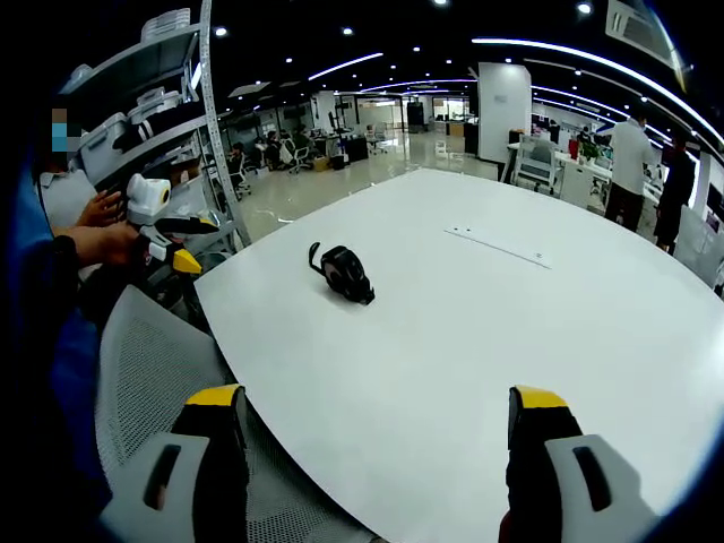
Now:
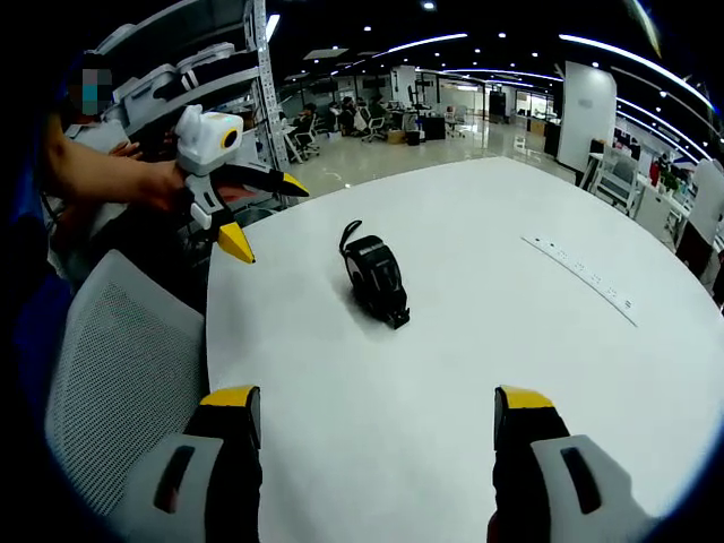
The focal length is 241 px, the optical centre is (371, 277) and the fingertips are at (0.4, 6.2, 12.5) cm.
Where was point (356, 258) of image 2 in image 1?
[333, 261]
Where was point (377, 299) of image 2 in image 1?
[351, 287]
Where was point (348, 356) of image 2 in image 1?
[337, 334]
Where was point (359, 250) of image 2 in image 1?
[333, 256]
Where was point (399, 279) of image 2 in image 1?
[362, 271]
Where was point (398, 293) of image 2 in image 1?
[363, 280]
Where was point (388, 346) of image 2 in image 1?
[365, 319]
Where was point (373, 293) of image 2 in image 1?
[348, 283]
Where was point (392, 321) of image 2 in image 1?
[363, 300]
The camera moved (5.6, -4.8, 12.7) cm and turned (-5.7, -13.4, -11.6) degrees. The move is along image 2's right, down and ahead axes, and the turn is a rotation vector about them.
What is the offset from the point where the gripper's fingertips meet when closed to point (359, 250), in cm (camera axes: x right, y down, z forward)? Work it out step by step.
In image 1: (333, 256)
Lens distortion: small
With the camera's turn undone = (333, 256) rotated by (5.7, 13.4, 11.6) degrees = (397, 230)
Disparity in x = 397 − 359 = 38 px
Pixels from centre = 397 − 371 = 26 px
Depth = (focal length × move right − pixels from centre × move ahead) / disparity = (241 × 5.6 − 26 × 12.7) / 38 = (1349.6 − 330.2) / 38 = 1019.4 / 38 = 26.8 cm
Right of the camera = (x − centre x) × depth / focal length = (359 − 371) × 26.8 / 241 = -1.3 cm
Down from the camera = (y − centre y) × depth / focal length = (250 − 277) × 26.8 / 241 = -3.0 cm
Offset = (right, down, depth) − fingertips = (-1.3, -3.0, 26.8) − (0.4, 6.2, 12.5) = (-1.7, -9.2, 14.3) cm
Is that point where the fingertips would close? no
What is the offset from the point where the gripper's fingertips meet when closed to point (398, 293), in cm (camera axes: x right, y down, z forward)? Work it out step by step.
In image 1: (363, 280)
Lens distortion: small
With the camera's turn undone = (363, 280) rotated by (5.7, 13.4, 11.6) degrees = (422, 260)
Disparity in y = 260 − 293 = -33 px
Pixels from centre = 260 − 277 = -17 px
Depth = (focal length × move down − pixels from centre × move ahead) / disparity = (241 × (-4.8) − (-17) × 12.7) / (-33) = (-1156.8 − (-215.9)) / (-33) = -940.9 / (-33) = 28.5 cm
Right of the camera = (x − centre x) × depth / focal length = (398 − 371) × 28.5 / 241 = 3.2 cm
Down from the camera = (y − centre y) × depth / focal length = (293 − 277) × 28.5 / 241 = 1.9 cm
Offset = (right, down, depth) − fingertips = (3.2, 1.9, 28.5) − (0.4, 6.2, 12.5) = (2.8, -4.3, 16.0) cm
Is that point where the fingertips would close? no
